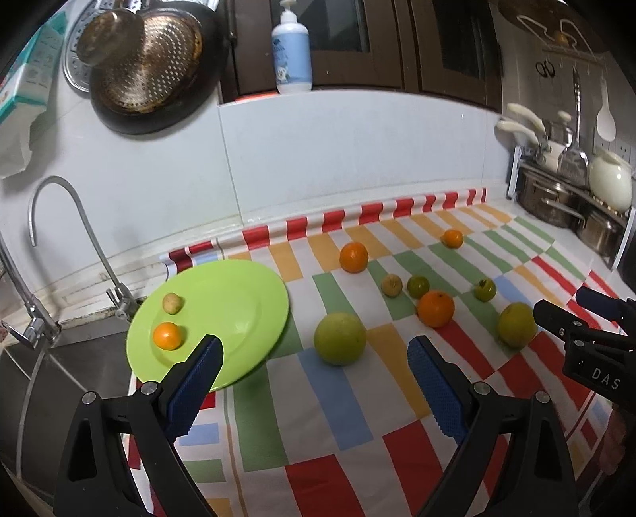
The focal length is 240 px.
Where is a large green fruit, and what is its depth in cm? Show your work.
Pixel: (341, 334)
Opposite edges: (313, 339), (365, 339)
Apparent size = 365 - 313 = 52 px
Actual size: about 4.7 cm
Distance from the camera = focal length * actual size / apparent size = 240 * 4.7 / 52 = 21.7 cm
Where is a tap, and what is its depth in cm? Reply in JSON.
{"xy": [127, 306], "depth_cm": 29.3}
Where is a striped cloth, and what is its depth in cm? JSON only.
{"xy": [305, 437], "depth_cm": 16.6}
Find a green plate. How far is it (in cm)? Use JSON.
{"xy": [235, 300], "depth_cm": 30.4}
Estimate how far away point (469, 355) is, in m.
0.20
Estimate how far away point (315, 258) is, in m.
0.37
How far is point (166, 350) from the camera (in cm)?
23.9
